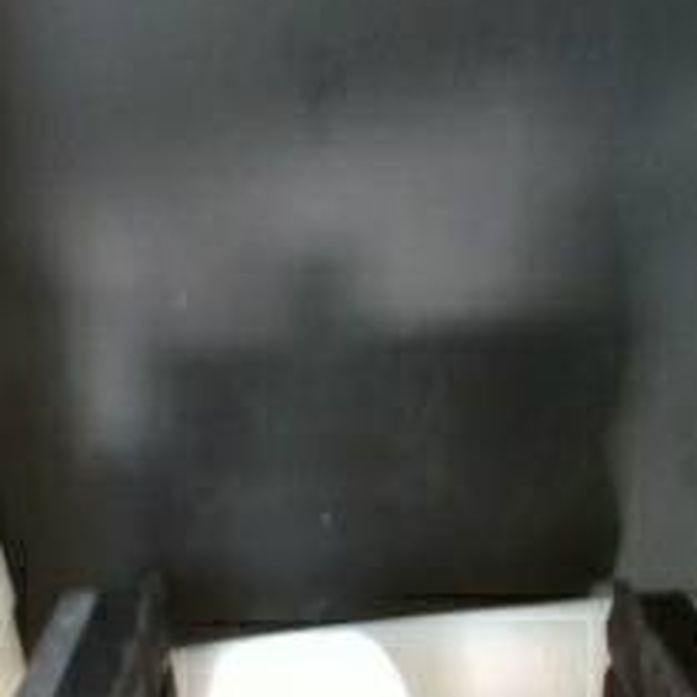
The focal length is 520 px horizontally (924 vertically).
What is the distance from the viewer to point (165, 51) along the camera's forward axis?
0.07m

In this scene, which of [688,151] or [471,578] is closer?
[688,151]

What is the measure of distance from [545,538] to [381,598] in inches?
1.22

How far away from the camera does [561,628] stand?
9.3cm

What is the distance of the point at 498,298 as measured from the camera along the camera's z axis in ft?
0.26

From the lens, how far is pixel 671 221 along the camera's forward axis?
79 mm

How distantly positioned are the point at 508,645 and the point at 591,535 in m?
0.02

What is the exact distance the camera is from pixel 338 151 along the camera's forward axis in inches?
2.80

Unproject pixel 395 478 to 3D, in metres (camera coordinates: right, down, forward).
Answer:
(0.008, 0.013, 0.090)

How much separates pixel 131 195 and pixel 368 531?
5.0 cm

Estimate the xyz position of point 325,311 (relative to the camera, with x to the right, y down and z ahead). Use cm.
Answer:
(-0.3, -0.3, 7.9)

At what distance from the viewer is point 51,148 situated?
0.07 meters

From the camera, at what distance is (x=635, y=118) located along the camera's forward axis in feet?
0.24

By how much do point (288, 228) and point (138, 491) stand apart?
37 mm

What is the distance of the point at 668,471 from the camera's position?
0.10 m

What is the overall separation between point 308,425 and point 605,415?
5.0 centimetres

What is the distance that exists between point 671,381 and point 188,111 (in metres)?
0.08

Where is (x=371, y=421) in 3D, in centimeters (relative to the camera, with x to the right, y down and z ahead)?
(0.4, 0.7, 8.6)

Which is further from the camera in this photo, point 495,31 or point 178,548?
point 178,548

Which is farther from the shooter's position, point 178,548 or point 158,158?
point 178,548

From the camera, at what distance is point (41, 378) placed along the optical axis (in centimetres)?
7.9
